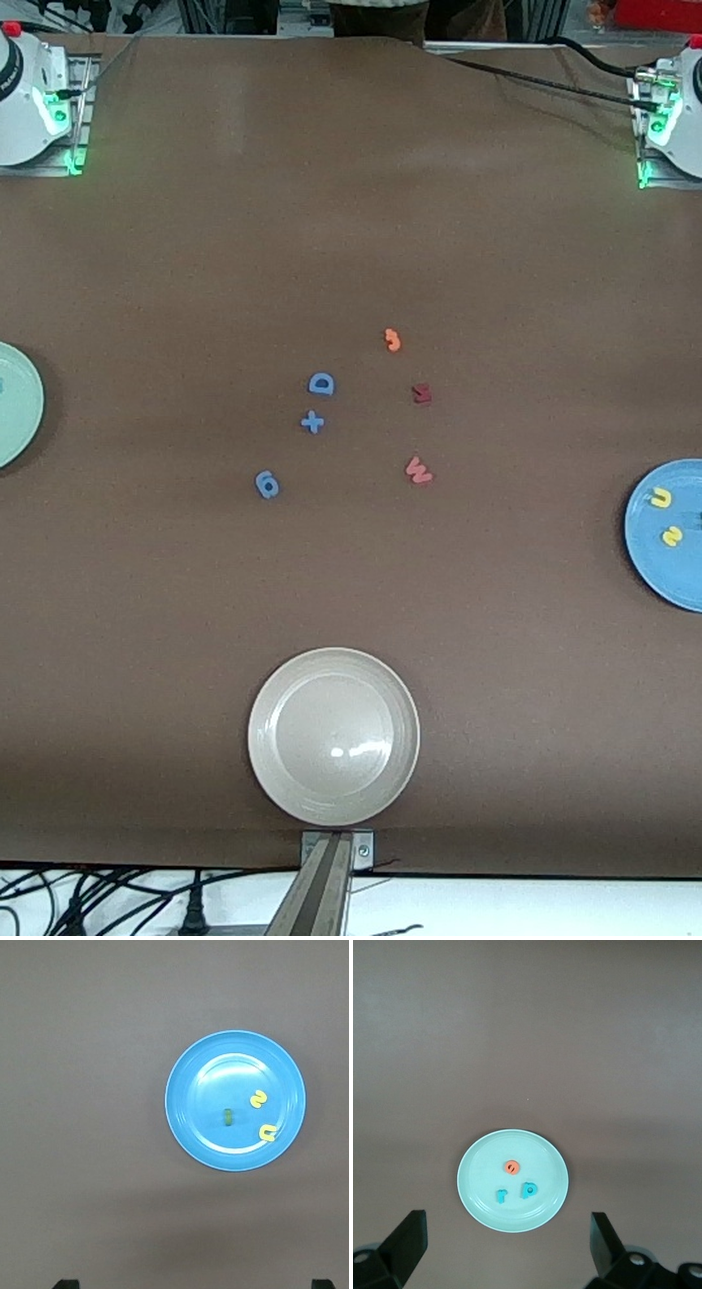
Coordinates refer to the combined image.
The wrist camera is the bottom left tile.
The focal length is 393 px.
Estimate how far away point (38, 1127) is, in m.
0.573
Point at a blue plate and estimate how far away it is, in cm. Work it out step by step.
Pixel: (198, 1074)
Edges: (235, 1030), (235, 1172)
Apparent size = 1172 - 1030 = 142 px
Real size: about 20.0 cm
Distance = focal length * real size / apparent size = 393 * 20.0 / 142 = 55.4 cm
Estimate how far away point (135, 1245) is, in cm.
59.7
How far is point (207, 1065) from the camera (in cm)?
56.4
